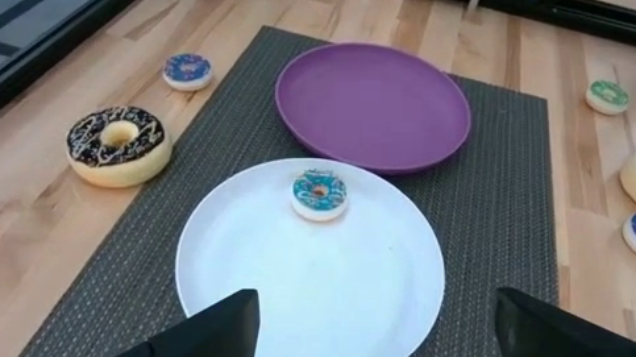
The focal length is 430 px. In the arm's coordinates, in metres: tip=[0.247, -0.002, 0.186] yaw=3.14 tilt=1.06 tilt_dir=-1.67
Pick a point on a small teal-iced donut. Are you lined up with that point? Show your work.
Small teal-iced donut: at (319, 190)
Going straight down, the gripper lands: below the picture
Error right in the picture: about -0.005 m
Error up in the picture: about 0.203 m
Picture right, in the arm's axes = (cos(yaw), sin(yaw)) = (cos(3.14), sin(3.14)) = (-1.000, 0.002)
Picture up, in the arm's axes = (-sin(yaw), cos(yaw)) = (-0.002, -1.000)
Move = error right * picture right + error up * picture up = -0.005 * (-1.000, 0.002) + 0.203 * (-0.002, -1.000) = (0.005, -0.203) m
Goal = tip + move = (0.247, -0.002) + (0.005, -0.203) = (0.252, -0.205) m
Distance to move = sqrt(0.005^2 + (-0.203)^2) = 0.203 m
Lined up (within 0.02 m)? 0.203 >= 0.02, so no
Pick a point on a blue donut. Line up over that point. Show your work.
Blue donut: at (187, 66)
Going straight down, the gripper lands: below the picture
Error right in the picture: about -0.148 m
Error up in the picture: about 0.364 m
Picture right, in the arm's axes = (cos(yaw), sin(yaw)) = (cos(3.14), sin(3.14)) = (-1.000, 0.002)
Picture up, in the arm's axes = (-sin(yaw), cos(yaw)) = (-0.002, -1.000)
Move = error right * picture right + error up * picture up = -0.148 * (-1.000, 0.002) + 0.364 * (-0.002, -1.000) = (0.147, -0.364) m
Goal = tip + move = (0.247, -0.002) + (0.147, -0.364) = (0.394, -0.366) m
Distance to move = sqrt(0.147^2 + (-0.364)^2) = 0.393 m
Lined up already (within 0.02 m)? 0.393 >= 0.02, so no
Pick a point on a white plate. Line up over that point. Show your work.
White plate: at (345, 273)
Going straight down, the gripper lands: below the picture
Error right in the picture: about 0.020 m
Error up in the picture: about 0.137 m
Picture right, in the arm's axes = (cos(yaw), sin(yaw)) = (cos(3.14), sin(3.14)) = (-1.000, 0.002)
Picture up, in the arm's axes = (-sin(yaw), cos(yaw)) = (-0.002, -1.000)
Move = error right * picture right + error up * picture up = 0.020 * (-1.000, 0.002) + 0.137 * (-0.002, -1.000) = (-0.020, -0.137) m
Goal = tip + move = (0.247, -0.002) + (-0.020, -0.137) = (0.227, -0.139) m
Distance to move = sqrt((-0.020)^2 + (-0.137)^2) = 0.138 m
Lined up already (within 0.02 m)? 0.138 >= 0.02, so no
